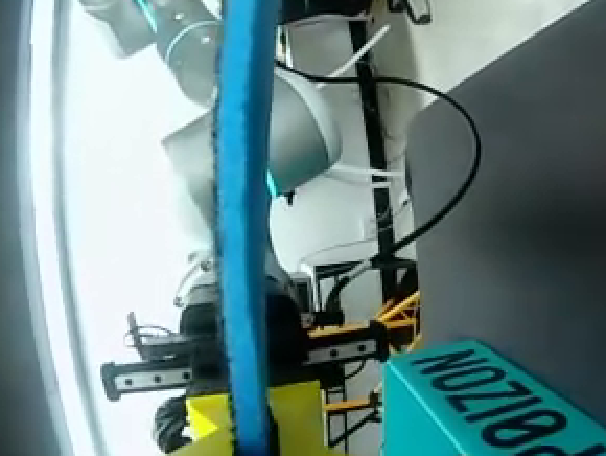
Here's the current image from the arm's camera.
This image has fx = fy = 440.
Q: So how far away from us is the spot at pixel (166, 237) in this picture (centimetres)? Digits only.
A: 295.0
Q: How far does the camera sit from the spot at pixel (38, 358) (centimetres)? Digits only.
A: 260.9
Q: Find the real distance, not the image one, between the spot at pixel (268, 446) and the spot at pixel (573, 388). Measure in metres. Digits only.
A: 0.467
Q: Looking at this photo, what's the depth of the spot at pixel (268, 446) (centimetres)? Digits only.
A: 8.0
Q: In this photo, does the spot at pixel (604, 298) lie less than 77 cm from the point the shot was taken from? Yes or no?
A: yes
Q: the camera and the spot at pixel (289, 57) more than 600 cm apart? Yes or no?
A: no
